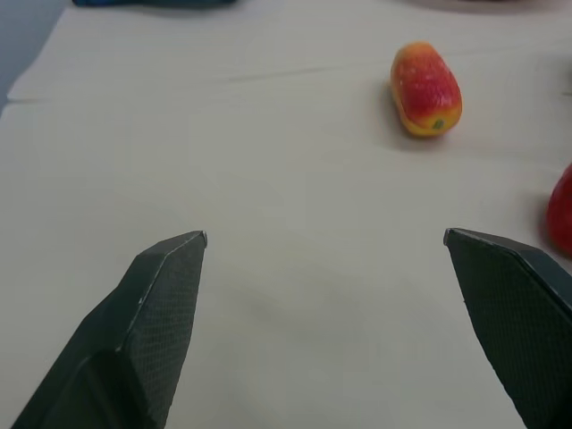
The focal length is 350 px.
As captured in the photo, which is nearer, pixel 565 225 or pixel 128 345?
pixel 128 345

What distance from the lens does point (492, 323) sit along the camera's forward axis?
7.9cm

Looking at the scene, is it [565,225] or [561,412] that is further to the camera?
[565,225]

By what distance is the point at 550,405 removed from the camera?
62mm

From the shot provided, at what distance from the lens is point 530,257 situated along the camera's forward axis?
0.071 m

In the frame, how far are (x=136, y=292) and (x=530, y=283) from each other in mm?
75

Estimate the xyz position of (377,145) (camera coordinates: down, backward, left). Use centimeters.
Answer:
(-5.0, -24.9, -6.5)

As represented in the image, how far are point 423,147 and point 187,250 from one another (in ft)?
0.694

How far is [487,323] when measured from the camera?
8.1 centimetres

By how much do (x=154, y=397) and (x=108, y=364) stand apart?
0.042 ft

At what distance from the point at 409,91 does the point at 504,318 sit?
22.8cm

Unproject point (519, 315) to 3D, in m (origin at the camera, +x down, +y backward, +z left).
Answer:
(0.020, -0.070, -0.047)

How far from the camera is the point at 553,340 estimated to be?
0.062 m

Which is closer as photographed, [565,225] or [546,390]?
[546,390]

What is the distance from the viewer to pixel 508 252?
7.3cm

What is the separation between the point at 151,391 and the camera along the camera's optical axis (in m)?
0.063

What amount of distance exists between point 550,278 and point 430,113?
0.692 feet

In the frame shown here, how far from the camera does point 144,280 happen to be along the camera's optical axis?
0.219ft

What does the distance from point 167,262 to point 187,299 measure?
0.015m

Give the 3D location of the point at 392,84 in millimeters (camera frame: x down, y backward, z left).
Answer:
(-111, -293, -90)

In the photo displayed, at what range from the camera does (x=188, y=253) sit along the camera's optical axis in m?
0.086
